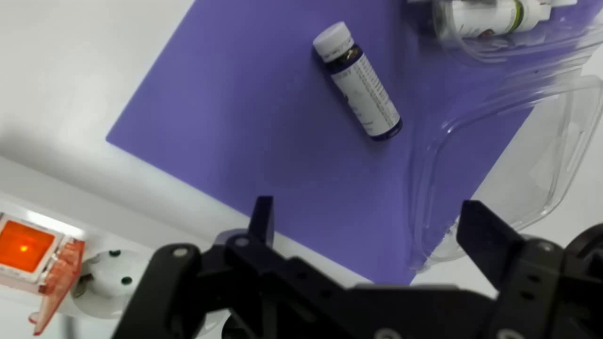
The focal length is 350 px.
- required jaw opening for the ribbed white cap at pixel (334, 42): 0.9 inches
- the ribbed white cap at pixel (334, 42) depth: 7.9 inches
